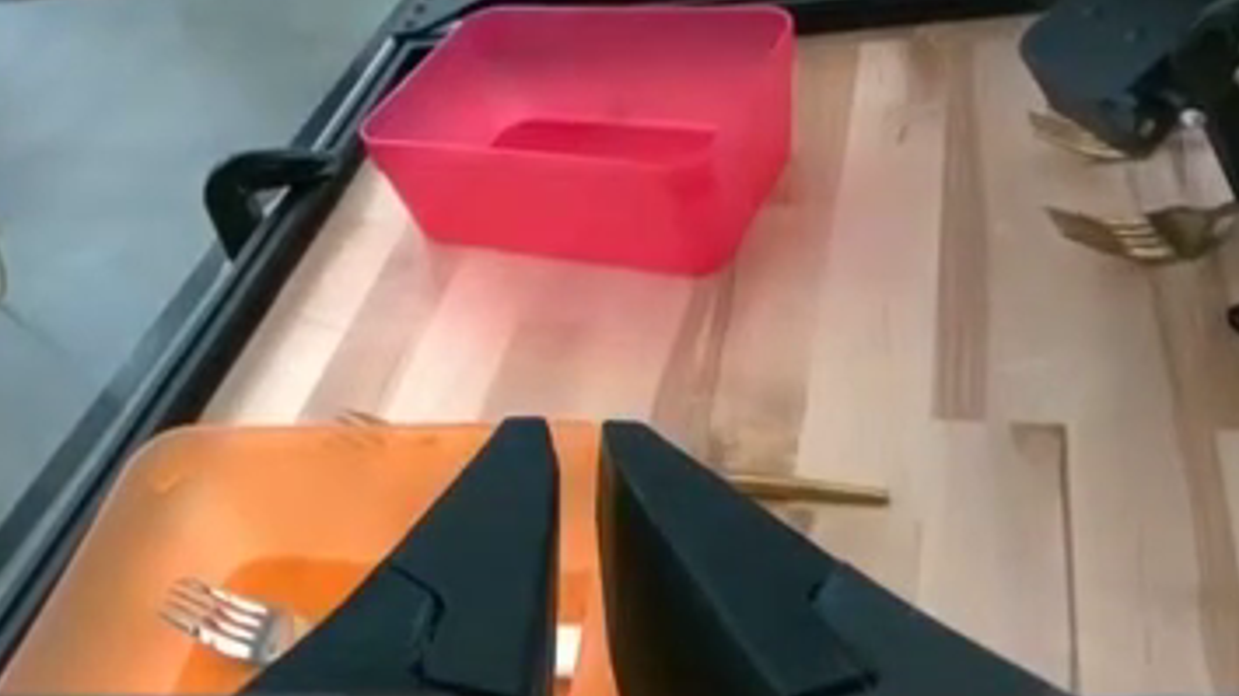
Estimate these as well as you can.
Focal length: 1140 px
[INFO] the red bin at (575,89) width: 0.198 meters
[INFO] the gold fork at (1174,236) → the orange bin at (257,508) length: 0.369 meters
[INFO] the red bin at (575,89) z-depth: 0.614 meters
